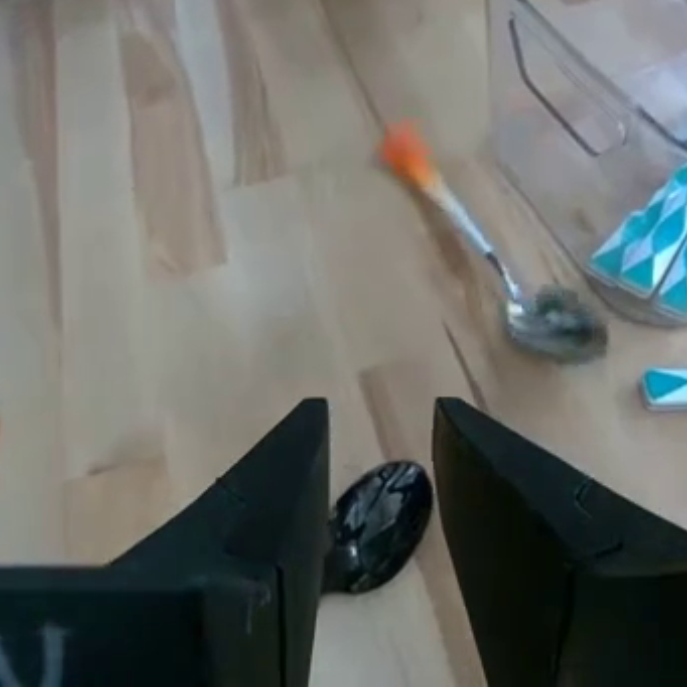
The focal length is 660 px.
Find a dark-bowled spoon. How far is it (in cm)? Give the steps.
Pixel: (383, 506)
Edges: (372, 590), (386, 464)
Size in the image = √((386 − 372)² + (590 − 464)²) = 127 px
Physical size ≈ 4.5 cm
Distance = focal length × physical size ÷ size in the image = 660 × 4.5 ÷ 127 = 23.4 cm
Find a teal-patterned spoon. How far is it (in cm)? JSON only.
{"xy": [673, 387], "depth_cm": 25.7}
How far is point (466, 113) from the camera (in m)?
0.370
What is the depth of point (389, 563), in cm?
23.4
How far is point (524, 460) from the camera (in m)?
0.082
